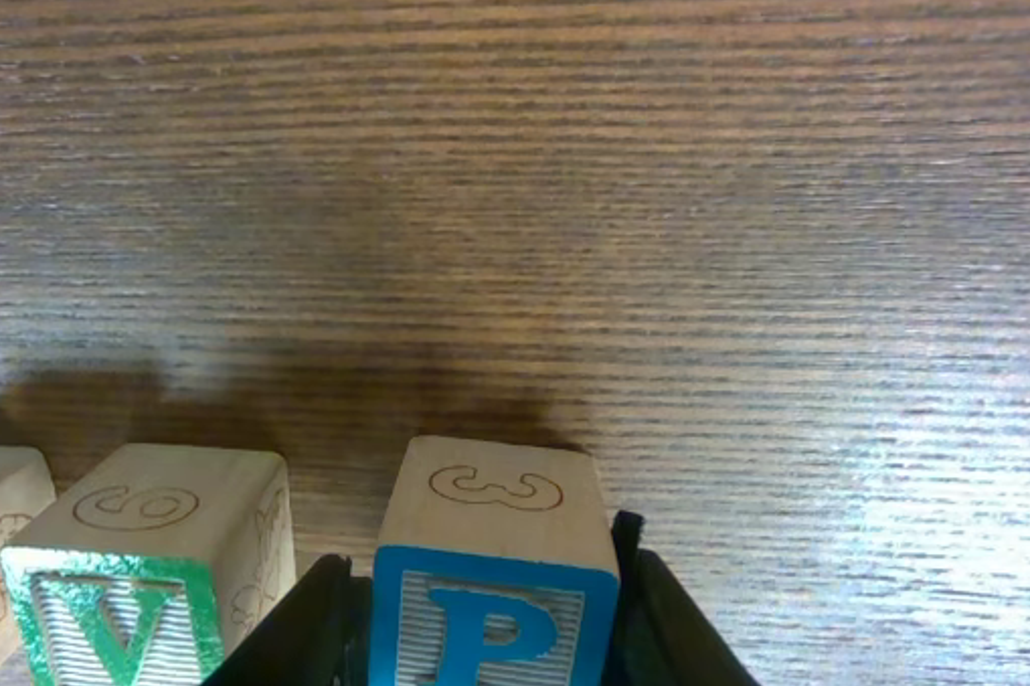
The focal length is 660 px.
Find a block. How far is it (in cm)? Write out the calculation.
Position in the image: (494, 559)
Opposite edges: (375, 577), (618, 577)
Size in pixels = 618 - 375 = 243 px
Physical size ≈ 2.9 cm
Depth = focal length · physical size / size in pixels = 660 · 2.9 / 243 = 7.9 cm
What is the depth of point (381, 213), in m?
0.10
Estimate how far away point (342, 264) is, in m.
0.10
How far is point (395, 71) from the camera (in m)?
0.09
